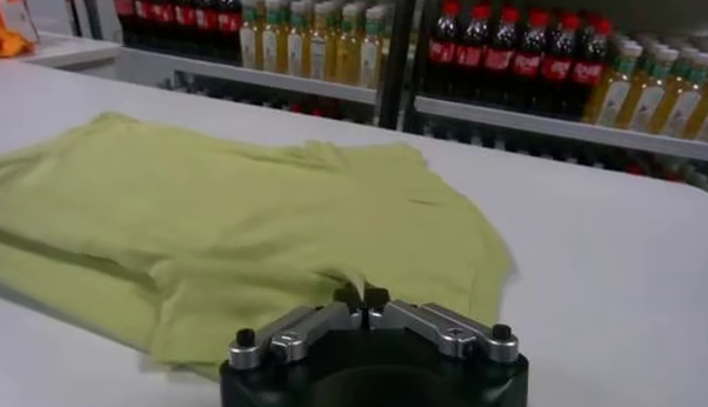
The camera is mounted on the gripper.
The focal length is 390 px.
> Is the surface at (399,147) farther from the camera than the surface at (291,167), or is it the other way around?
the surface at (399,147)
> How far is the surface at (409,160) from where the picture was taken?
approx. 515 millimeters
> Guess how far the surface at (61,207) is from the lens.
approx. 354 millimeters
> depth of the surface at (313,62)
approx. 1108 millimeters
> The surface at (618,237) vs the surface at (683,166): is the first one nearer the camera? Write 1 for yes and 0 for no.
1
